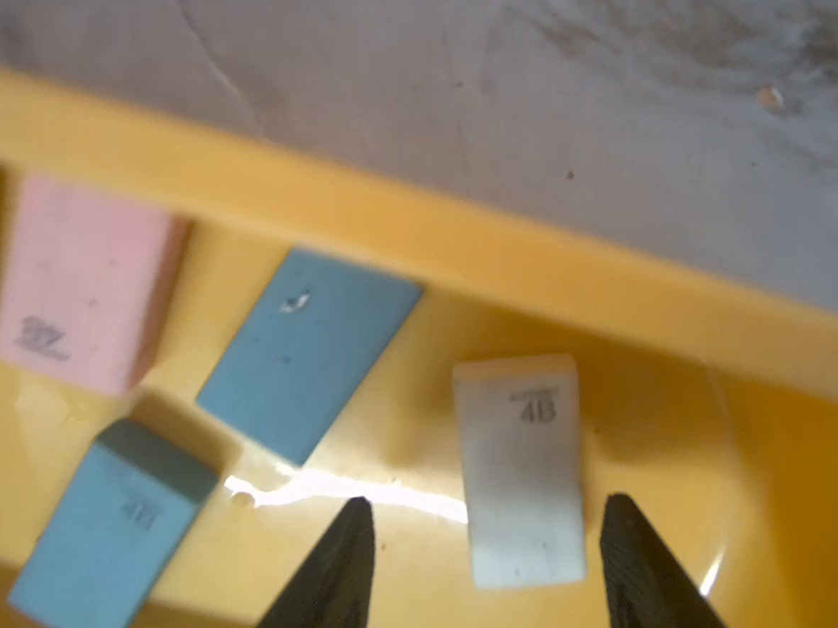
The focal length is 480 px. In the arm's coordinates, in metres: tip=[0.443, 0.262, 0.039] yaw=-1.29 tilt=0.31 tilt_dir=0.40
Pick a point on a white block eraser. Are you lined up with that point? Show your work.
White block eraser: at (520, 460)
Spot straight below the gripper: (494, 514)
Gap right in the picture: about 0.006 m
Gap up in the picture: about 0.012 m
Picture right, in the arm's axes = (cos(yaw), sin(yaw)) = (cos(-1.29), sin(-1.29)) = (0.277, -0.961)
Picture up, in the arm's axes = (-sin(yaw), cos(yaw)) = (0.961, 0.277)
Move = gap right * picture right + gap up * picture up = 0.006 * (0.277, -0.961) + 0.012 * (0.961, 0.277) = (0.013, -0.002) m
Target = tip + move = (0.443, 0.262) + (0.013, -0.002) = (0.456, 0.260) m
Distance to move = sqrt(0.013^2 + (-0.002)^2) = 0.013 m
Lined up (within 0.02 m)? 0.013 < 0.02, so yes
